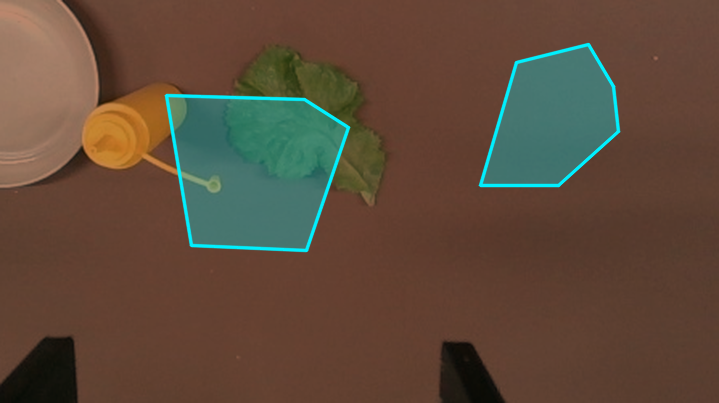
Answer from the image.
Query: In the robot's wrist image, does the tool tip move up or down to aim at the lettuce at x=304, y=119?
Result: Shift up.
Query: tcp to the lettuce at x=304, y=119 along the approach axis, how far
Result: 404 mm.
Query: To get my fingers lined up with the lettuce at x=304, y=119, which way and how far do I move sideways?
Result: Around 14 mm right.
